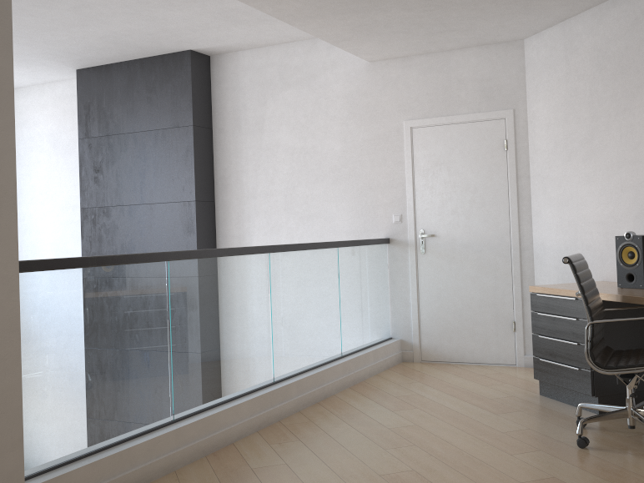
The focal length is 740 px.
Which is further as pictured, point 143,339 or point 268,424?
point 268,424

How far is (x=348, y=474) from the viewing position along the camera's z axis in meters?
3.61

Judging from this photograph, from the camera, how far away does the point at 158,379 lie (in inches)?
152

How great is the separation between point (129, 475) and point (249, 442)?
0.88 m

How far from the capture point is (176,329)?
3.99 meters

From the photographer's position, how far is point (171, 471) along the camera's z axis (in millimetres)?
3762

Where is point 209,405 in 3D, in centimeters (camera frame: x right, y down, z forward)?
(-63, 92, 423)

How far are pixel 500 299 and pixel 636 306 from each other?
1.66 metres

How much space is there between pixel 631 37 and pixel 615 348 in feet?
6.73

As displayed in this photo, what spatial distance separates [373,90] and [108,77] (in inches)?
113

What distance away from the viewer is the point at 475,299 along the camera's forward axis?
6262mm

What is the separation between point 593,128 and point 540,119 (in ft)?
2.21

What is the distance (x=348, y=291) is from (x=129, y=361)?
249cm

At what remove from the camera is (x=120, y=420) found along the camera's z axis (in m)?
3.60

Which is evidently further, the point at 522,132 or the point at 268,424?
the point at 522,132

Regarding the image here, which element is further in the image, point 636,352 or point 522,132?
point 522,132

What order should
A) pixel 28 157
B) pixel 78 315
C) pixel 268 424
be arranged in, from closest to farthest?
pixel 78 315 → pixel 268 424 → pixel 28 157

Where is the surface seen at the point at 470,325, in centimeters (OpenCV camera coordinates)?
(127, 72, 629)

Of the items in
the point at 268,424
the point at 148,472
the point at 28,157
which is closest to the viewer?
the point at 148,472

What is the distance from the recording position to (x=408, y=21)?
5370 millimetres

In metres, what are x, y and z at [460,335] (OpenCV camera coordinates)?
(1.18, 0.81, 6.33)

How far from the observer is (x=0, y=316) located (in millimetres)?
2909

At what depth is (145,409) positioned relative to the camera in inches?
148
